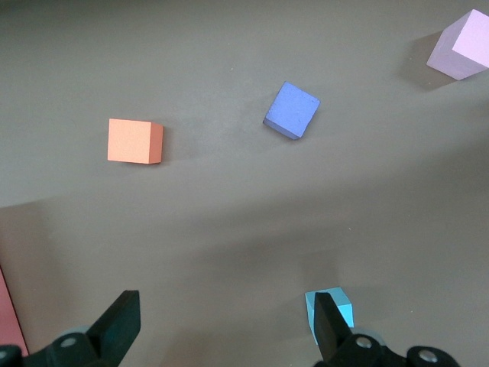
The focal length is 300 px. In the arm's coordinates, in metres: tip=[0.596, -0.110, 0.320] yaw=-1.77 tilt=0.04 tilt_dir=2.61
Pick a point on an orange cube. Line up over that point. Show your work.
Orange cube: at (134, 141)
Spot straight below the gripper: (243, 199)
Error right in the picture ≈ -0.150 m
Error up in the picture ≈ 0.097 m
Picture right, in the arm's axes = (cos(yaw), sin(yaw)) = (cos(-1.77), sin(-1.77)) = (-0.198, -0.980)
Picture up, in the arm's axes = (-sin(yaw), cos(yaw)) = (0.980, -0.198)
Move = error right × picture right + error up × picture up = -0.150 × (-0.198, -0.980) + 0.097 × (0.980, -0.198) = (0.125, 0.128) m
Target = tip + move = (0.596, -0.110) + (0.125, 0.128) = (0.721, 0.018) m
Length of the move = √(0.125² + 0.128²) = 0.179 m
Lined up already (within 0.02 m)? 0.179 ≥ 0.02, so no
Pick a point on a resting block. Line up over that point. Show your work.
Resting block: at (291, 112)
Spot straight below the gripper: (243, 199)
Error right in the picture ≈ 0.071 m
Error up in the picture ≈ 0.132 m
Picture right, in the arm's axes = (cos(yaw), sin(yaw)) = (cos(-1.77), sin(-1.77)) = (-0.198, -0.980)
Picture up, in the arm's axes = (-sin(yaw), cos(yaw)) = (0.980, -0.198)
Move = error right × picture right + error up × picture up = 0.071 × (-0.198, -0.980) + 0.132 × (0.980, -0.198) = (0.115, -0.096) m
Target = tip + move = (0.596, -0.110) + (0.115, -0.096) = (0.711, -0.206) m
Length of the move = √(0.115² + (-0.096)²) = 0.150 m
Lined up already (within 0.02 m)? 0.150 ≥ 0.02, so no
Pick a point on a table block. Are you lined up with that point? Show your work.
Table block: at (338, 292)
Spot straight below the gripper: (243, 199)
Error right in the picture ≈ 0.155 m
Error up in the picture ≈ -0.156 m
Picture right, in the arm's axes = (cos(yaw), sin(yaw)) = (cos(-1.77), sin(-1.77)) = (-0.198, -0.980)
Picture up, in the arm's axes = (-sin(yaw), cos(yaw)) = (0.980, -0.198)
Move = error right × picture right + error up × picture up = 0.155 × (-0.198, -0.980) + (-0.156) × (0.980, -0.198) = (-0.184, -0.121) m
Target = tip + move = (0.596, -0.110) + (-0.184, -0.121) = (0.412, -0.231) m
Length of the move = √((-0.184)² + (-0.121)²) = 0.220 m
Lined up (within 0.02 m)? 0.220 ≥ 0.02, so no
